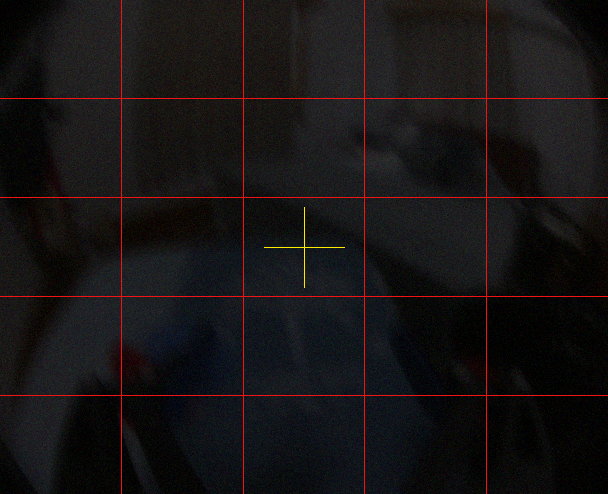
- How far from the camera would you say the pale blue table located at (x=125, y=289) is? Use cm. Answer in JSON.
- {"answer_cm": 32.0}
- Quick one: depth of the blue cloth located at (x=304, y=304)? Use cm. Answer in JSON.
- {"answer_cm": 32.0}
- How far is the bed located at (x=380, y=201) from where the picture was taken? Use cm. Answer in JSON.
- {"answer_cm": 86.8}
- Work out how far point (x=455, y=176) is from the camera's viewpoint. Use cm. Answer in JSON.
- {"answer_cm": 113.1}
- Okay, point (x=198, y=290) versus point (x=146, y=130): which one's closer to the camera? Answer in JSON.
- {"answer": "point (x=198, y=290)"}
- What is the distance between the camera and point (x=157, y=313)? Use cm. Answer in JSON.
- {"answer_cm": 28.5}
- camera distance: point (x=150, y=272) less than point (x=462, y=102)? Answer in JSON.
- {"answer": true}
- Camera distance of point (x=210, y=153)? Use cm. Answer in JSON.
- {"answer_cm": 179.2}
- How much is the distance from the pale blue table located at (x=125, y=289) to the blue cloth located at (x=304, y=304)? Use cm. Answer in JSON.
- {"answer_cm": 31.4}
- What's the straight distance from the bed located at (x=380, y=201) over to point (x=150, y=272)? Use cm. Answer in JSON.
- {"answer_cm": 81.5}
